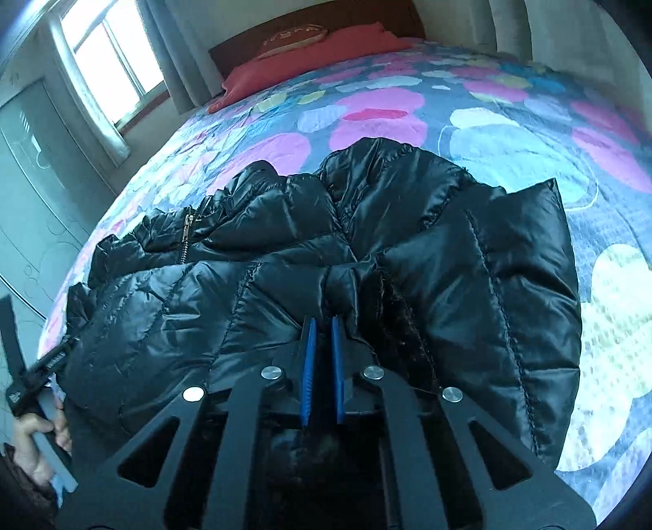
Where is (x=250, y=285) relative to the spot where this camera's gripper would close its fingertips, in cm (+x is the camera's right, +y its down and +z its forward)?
(-4.2, -2.5, 0.4)

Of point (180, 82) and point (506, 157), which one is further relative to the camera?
point (180, 82)

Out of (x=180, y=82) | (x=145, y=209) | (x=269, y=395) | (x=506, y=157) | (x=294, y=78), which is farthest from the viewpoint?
(x=180, y=82)

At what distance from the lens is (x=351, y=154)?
0.164 metres

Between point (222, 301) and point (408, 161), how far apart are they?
14.2 centimetres

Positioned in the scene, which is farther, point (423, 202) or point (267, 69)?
point (267, 69)

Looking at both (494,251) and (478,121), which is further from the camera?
(478,121)

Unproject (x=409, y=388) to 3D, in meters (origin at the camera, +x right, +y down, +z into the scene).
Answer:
(0.024, 0.037, 0.065)

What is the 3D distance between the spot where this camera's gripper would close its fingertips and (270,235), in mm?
75

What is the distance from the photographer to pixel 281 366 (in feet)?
0.260

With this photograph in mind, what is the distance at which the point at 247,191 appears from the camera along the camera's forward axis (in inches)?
7.53

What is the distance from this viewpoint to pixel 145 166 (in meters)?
0.795

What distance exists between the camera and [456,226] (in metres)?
0.103

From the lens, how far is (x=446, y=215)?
0.370ft

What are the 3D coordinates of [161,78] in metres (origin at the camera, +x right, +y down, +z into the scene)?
(-1.253, -1.407, 1.194)

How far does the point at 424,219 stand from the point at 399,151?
0.190 feet

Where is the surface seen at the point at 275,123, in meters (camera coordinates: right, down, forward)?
(-0.092, -0.254, 0.399)

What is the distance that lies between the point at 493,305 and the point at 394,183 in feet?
0.298

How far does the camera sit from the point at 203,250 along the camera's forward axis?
18.4cm

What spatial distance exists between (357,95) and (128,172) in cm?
226.5

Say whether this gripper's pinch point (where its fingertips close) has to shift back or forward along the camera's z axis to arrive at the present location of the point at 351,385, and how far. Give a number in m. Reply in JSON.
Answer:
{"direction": "back", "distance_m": 0.060}

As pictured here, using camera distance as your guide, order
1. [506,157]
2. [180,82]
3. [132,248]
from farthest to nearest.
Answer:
[180,82] > [132,248] > [506,157]

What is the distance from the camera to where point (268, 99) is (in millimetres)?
609

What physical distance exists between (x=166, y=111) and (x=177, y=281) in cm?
192.4

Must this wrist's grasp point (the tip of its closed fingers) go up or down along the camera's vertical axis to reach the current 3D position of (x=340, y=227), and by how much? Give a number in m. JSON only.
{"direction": "up", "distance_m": 0.057}

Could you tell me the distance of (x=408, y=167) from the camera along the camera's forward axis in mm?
142

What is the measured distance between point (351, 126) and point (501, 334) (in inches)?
11.58
